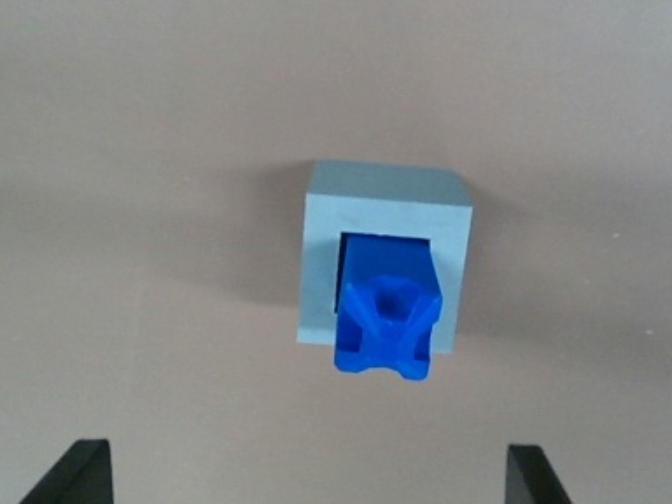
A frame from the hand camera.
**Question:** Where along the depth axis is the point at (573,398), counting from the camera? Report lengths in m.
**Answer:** 0.49 meters.

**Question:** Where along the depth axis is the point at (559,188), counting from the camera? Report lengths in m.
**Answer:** 0.43 meters.

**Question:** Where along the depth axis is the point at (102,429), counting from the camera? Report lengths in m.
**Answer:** 0.51 meters.

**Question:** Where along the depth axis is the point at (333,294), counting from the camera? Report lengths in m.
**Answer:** 0.38 meters.

